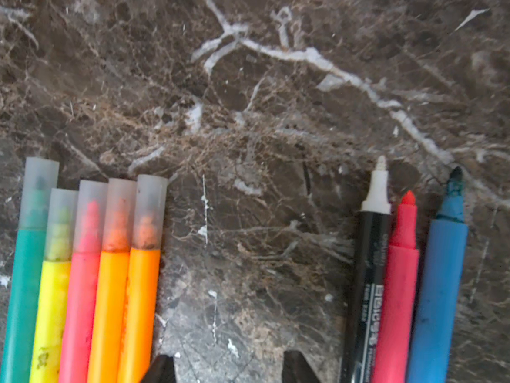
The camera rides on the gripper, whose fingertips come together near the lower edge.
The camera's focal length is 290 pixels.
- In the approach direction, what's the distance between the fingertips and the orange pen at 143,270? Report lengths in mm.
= 56
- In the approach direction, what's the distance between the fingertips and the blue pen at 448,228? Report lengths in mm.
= 57
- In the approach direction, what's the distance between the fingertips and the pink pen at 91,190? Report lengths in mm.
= 77
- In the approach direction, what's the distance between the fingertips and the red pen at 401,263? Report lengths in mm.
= 51
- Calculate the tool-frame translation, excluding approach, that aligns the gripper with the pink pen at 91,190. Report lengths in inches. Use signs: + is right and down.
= -2.9, -1.0
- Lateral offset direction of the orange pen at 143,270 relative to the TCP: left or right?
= left
